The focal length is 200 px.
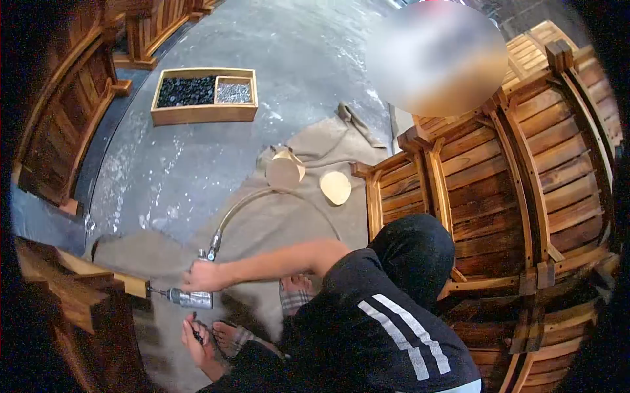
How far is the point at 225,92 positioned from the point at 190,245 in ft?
1.660

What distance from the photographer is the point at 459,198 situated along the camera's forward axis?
501 millimetres

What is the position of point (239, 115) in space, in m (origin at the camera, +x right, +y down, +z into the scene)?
(-0.269, -0.251, 0.599)

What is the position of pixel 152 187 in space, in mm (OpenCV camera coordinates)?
(-480, -9, 429)

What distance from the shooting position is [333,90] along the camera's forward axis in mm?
948

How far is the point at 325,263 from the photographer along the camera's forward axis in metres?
0.331

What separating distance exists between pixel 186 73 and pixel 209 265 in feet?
2.121

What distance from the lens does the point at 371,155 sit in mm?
917

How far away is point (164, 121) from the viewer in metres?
0.472

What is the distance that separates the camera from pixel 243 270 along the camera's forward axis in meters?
0.377

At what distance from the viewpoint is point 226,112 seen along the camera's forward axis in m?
0.569

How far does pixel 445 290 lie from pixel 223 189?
69.2 centimetres

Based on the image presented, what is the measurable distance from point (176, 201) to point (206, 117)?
28.2 cm

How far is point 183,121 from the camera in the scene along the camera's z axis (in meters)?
0.514

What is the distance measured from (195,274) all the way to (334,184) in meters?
0.525

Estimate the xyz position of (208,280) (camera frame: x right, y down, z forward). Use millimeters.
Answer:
(-261, 208, 381)

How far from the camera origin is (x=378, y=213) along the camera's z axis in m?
0.786

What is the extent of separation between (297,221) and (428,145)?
489mm
